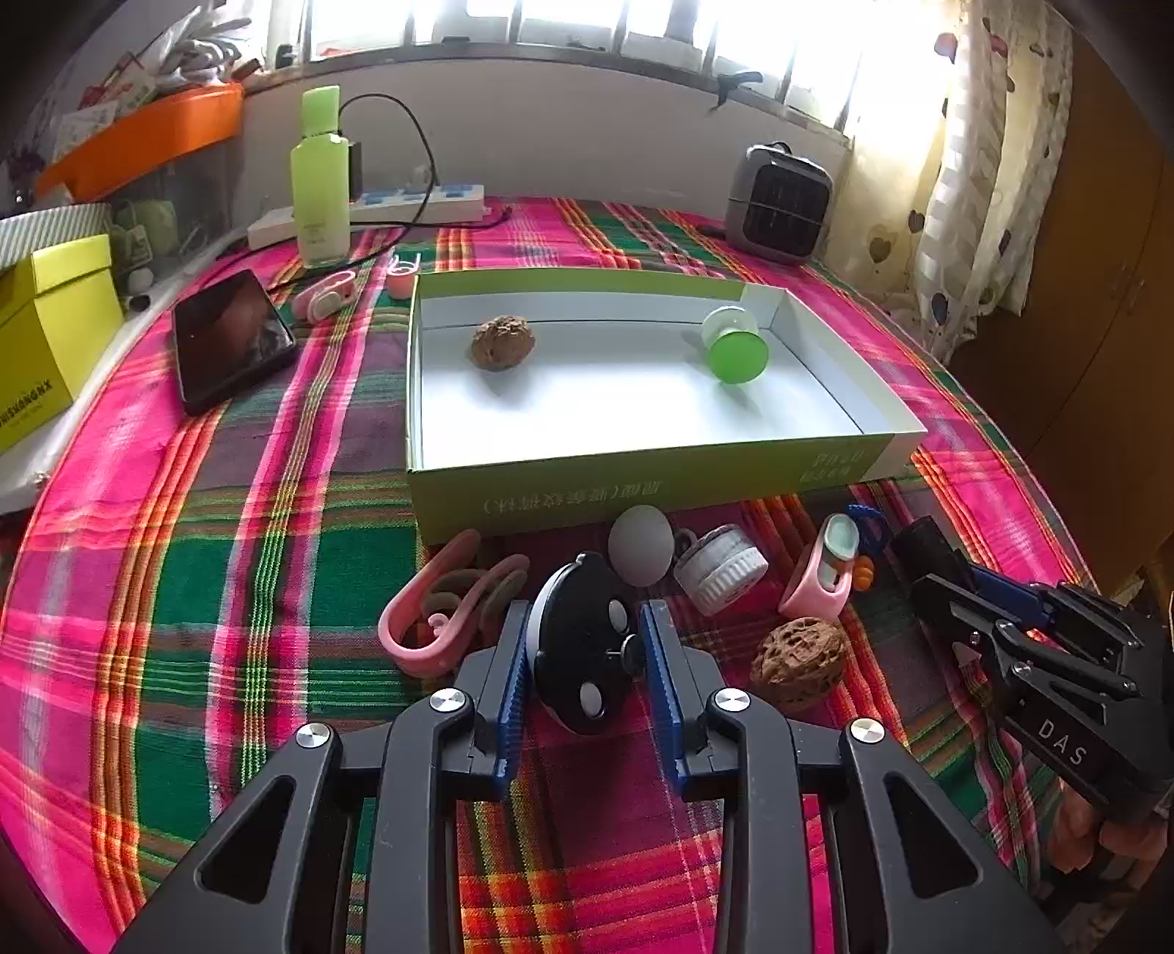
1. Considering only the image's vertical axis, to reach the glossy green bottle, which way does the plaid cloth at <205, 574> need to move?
up
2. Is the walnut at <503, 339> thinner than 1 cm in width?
no
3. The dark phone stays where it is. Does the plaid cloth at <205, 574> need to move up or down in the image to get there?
up
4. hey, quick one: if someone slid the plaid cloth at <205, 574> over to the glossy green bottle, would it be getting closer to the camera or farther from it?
farther
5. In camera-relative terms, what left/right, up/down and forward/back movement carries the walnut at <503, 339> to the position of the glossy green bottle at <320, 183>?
left 16.2 cm, up 16.3 cm, forward 3.9 cm
